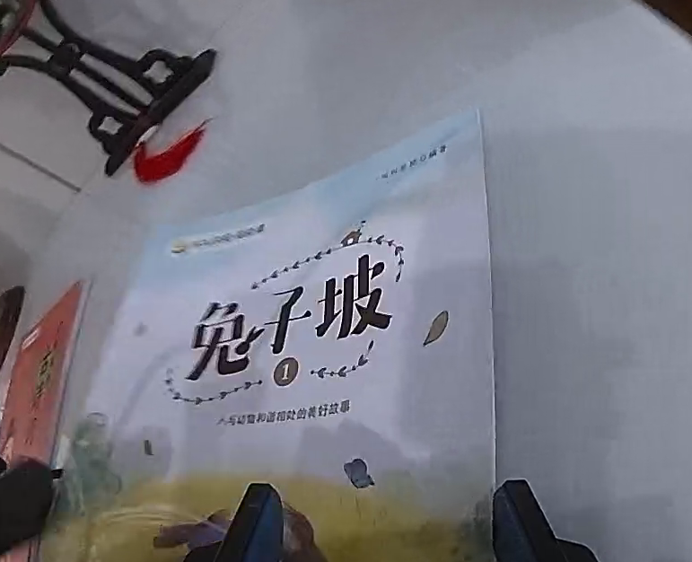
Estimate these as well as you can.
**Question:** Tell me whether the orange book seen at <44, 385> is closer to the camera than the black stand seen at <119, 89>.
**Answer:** yes

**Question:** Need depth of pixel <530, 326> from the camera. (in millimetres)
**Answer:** 132

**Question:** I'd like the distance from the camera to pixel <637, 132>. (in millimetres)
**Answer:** 138

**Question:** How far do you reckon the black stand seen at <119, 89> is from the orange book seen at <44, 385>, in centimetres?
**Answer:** 25.8

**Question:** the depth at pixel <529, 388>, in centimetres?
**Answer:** 12.5

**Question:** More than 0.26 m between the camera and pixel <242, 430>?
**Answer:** no

